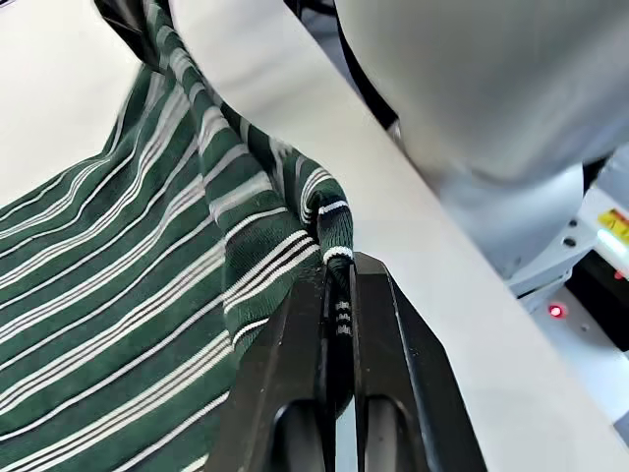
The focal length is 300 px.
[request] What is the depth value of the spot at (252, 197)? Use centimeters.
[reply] 14.4 cm
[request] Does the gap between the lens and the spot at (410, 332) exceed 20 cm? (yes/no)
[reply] no
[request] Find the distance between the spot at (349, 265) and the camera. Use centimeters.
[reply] 8.2 cm
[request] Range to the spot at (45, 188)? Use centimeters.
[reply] 22.0 cm
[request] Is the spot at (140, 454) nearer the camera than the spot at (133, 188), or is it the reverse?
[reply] the spot at (140, 454)
